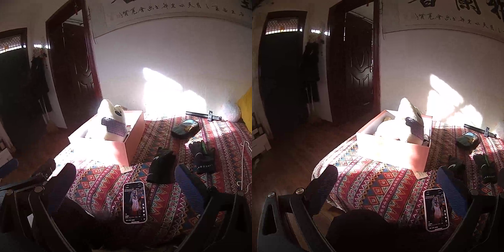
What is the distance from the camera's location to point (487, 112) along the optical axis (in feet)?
2.369

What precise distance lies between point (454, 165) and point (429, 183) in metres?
0.127

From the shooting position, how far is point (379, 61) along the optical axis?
110.7cm

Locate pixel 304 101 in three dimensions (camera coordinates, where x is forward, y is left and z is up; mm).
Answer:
(2015, 1466, 495)

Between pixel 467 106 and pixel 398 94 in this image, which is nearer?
pixel 467 106

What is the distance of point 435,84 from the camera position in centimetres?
92.1

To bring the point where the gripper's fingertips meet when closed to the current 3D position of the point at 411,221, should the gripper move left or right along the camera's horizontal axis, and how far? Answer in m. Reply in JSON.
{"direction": "right", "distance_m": 0.091}

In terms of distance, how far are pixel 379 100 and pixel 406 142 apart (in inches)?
37.01

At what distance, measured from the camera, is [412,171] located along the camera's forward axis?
460mm

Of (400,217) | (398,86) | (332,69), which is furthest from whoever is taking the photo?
(332,69)

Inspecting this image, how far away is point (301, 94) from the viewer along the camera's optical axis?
1.921 meters

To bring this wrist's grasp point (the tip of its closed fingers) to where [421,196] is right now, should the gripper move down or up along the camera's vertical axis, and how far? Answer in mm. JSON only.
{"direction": "down", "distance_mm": 202}

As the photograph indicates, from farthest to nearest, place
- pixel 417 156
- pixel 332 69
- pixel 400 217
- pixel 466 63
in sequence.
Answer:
pixel 332 69 > pixel 466 63 > pixel 417 156 > pixel 400 217

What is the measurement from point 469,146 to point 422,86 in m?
0.663

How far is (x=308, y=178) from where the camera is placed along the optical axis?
3.056ft

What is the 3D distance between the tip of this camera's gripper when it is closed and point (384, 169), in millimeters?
373

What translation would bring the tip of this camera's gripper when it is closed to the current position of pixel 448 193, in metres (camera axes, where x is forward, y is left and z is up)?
(-0.056, -0.048, -0.015)

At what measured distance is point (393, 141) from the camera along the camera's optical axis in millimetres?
444

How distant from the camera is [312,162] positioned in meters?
1.141

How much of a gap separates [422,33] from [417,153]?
3.366ft

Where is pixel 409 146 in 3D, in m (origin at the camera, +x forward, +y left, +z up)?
(0.421, -0.117, -0.073)

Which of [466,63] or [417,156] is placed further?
[466,63]

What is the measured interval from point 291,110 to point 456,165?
8.091 feet

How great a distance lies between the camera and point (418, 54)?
885 mm

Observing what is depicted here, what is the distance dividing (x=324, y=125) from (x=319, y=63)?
3.618 feet

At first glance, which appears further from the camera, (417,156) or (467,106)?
(467,106)

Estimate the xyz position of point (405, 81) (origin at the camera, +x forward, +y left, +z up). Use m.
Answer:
(1.060, -0.255, 0.421)
